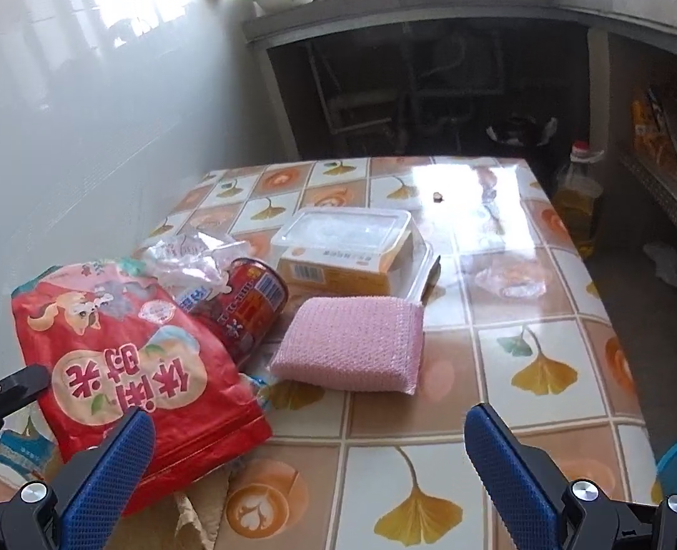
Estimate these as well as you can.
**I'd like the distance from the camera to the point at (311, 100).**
55.9 inches

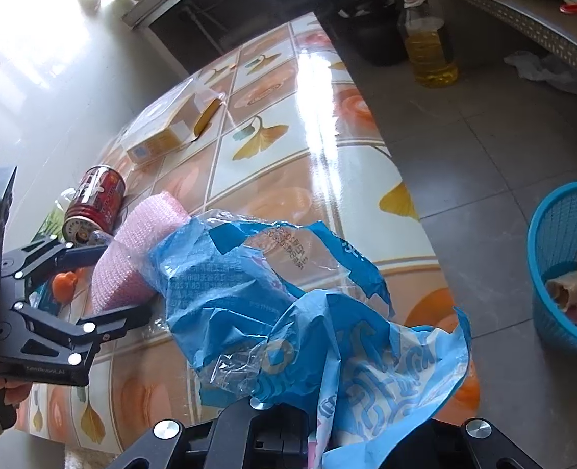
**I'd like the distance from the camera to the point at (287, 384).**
3.0 inches

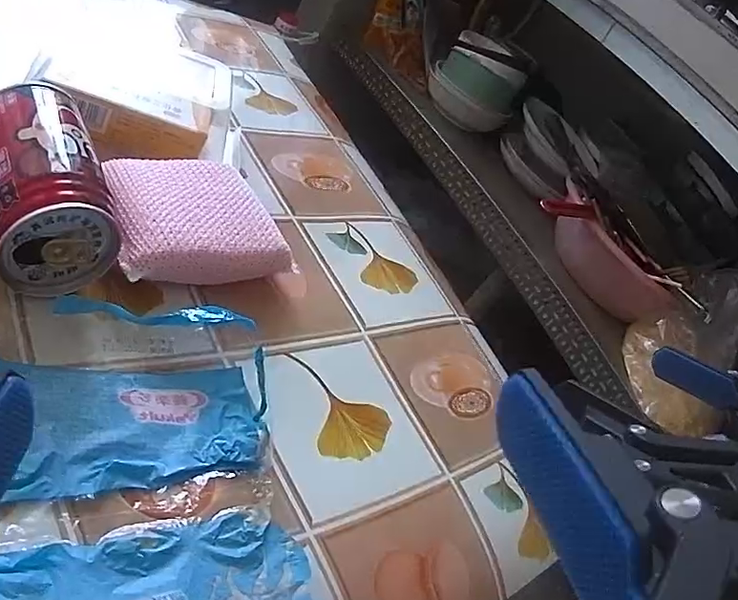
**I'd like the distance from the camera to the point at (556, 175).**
37.2 inches

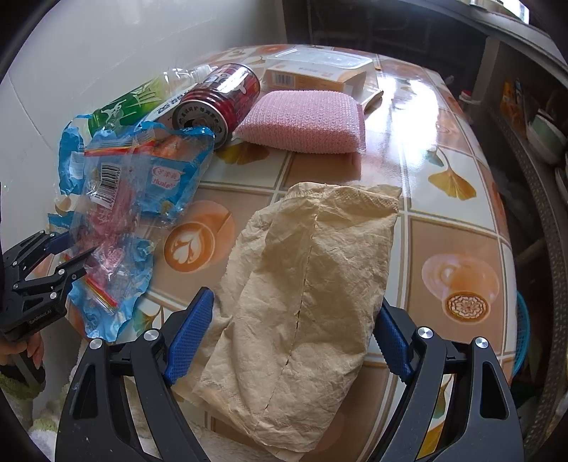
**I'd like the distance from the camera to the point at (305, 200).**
4.1 inches

